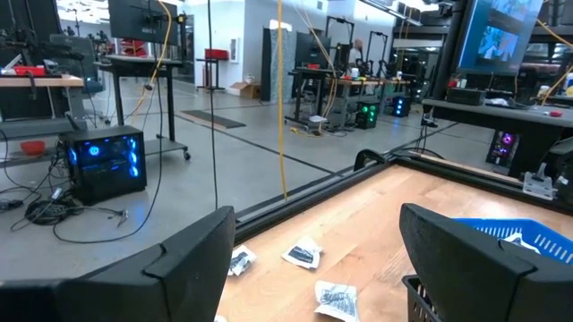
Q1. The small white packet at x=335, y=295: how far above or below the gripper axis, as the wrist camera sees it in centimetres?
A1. Down 18.3 cm.

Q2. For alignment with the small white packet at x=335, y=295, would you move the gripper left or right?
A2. Right.

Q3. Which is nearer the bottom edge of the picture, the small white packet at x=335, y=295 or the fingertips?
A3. The small white packet at x=335, y=295.

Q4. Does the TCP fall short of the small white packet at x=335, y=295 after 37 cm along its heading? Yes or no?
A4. No.

